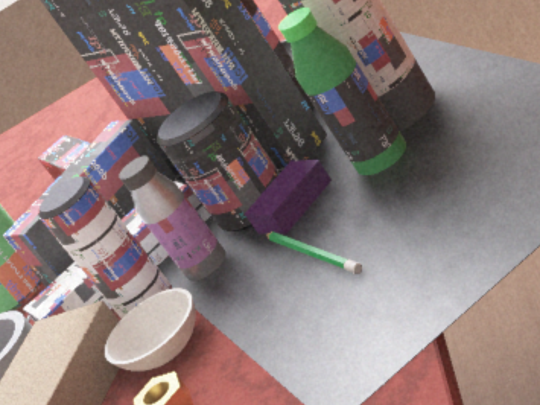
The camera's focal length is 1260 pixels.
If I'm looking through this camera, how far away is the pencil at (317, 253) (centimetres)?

101.9 cm

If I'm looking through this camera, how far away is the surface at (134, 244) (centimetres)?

108.9 cm

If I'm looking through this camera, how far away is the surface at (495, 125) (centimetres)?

104.1 cm

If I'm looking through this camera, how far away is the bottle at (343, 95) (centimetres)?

105.1 cm

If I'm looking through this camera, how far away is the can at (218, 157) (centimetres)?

109.9 cm

